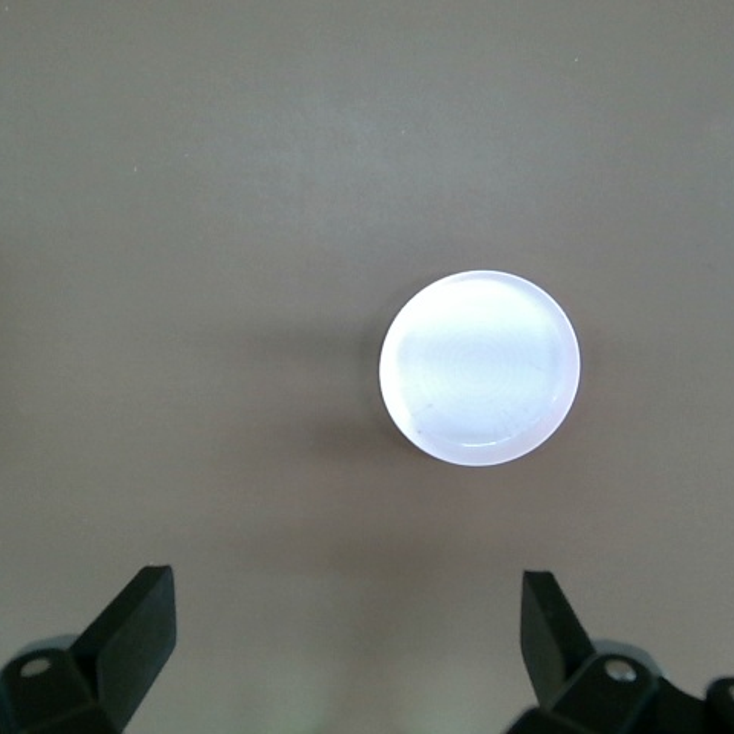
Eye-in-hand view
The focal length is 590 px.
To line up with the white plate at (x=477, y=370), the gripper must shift right.
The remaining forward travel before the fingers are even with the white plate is 405 millimeters.
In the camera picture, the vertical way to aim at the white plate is up.
